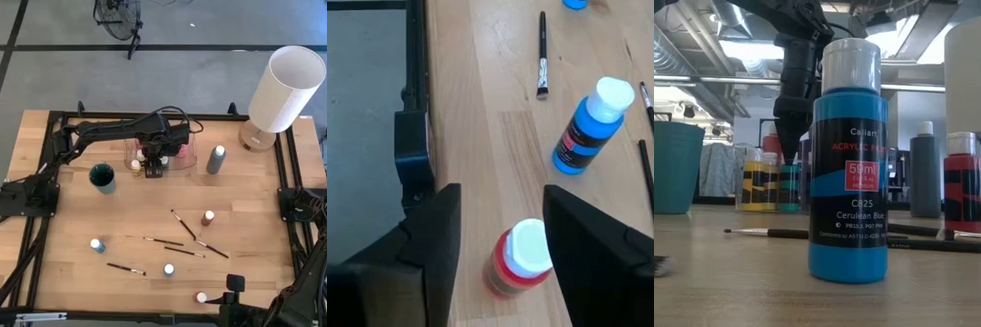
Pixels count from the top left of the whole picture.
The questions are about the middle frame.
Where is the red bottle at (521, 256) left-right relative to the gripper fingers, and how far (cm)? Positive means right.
+1.2
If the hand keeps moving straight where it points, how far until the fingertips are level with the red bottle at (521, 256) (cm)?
3.5
